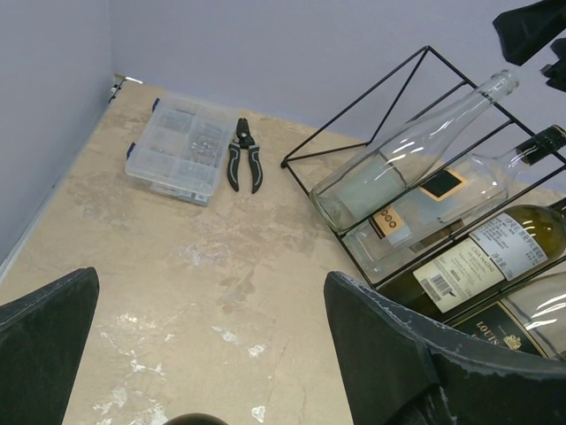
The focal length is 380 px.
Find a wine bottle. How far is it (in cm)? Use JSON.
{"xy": [397, 158], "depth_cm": 53.0}
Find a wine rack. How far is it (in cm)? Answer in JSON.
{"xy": [426, 52], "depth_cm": 59.0}
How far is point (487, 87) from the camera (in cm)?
49.5
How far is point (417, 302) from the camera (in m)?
0.462
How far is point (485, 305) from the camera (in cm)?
43.5
